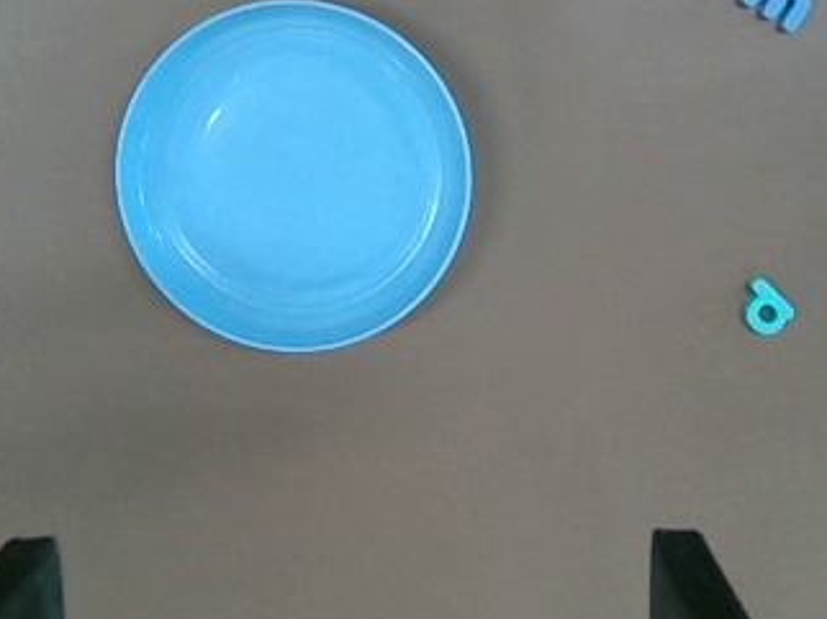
Operator: Figure out whether the blue plate located at (294, 170) lies left or right of the hand.
Robot: That's left.
Operator: If the end effector travels 88 centimeters straight along where it's pointed, does it stop short of the blue plate located at (294, 170)? Yes or no?
Robot: No
